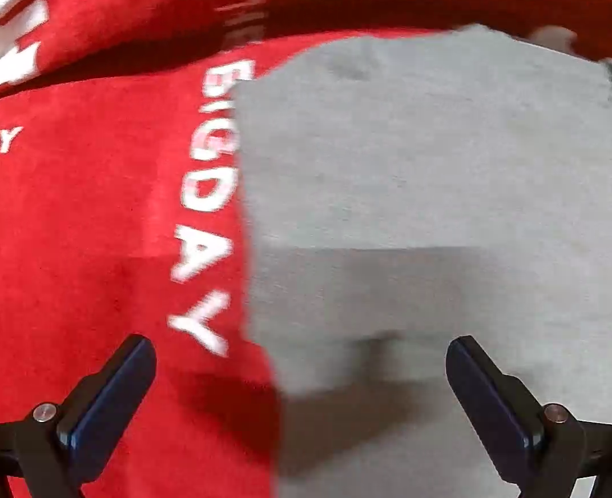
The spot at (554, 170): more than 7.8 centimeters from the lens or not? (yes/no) yes
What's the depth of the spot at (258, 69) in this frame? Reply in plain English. 21.5 centimeters.
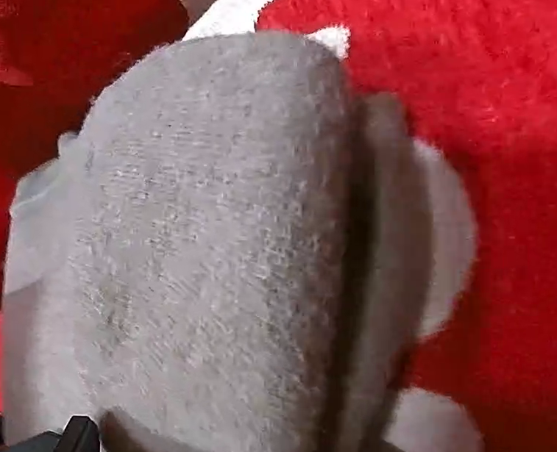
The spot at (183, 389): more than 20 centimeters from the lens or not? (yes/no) no
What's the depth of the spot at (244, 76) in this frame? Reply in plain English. 9.7 centimeters.
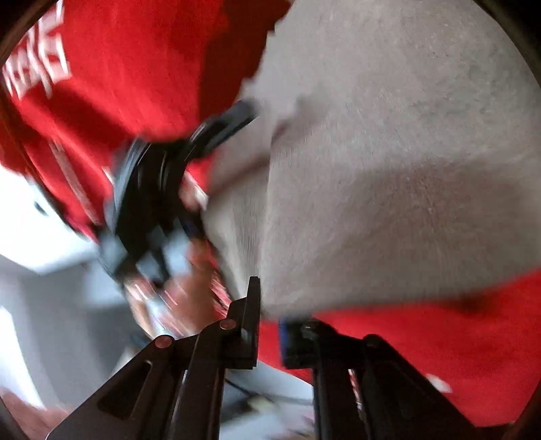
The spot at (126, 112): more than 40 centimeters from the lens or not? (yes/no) no
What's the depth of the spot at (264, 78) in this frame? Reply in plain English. 18.7 centimeters.
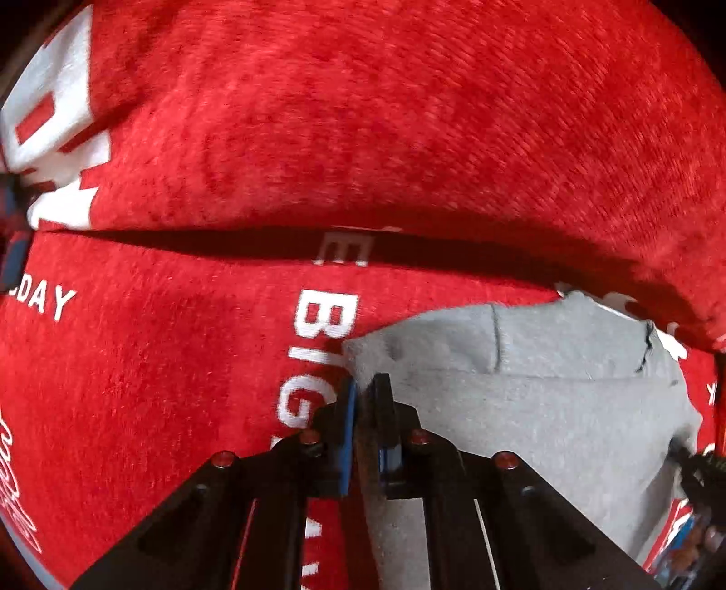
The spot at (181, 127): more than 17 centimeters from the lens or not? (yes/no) no
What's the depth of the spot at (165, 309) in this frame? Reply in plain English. 14.3 centimeters.
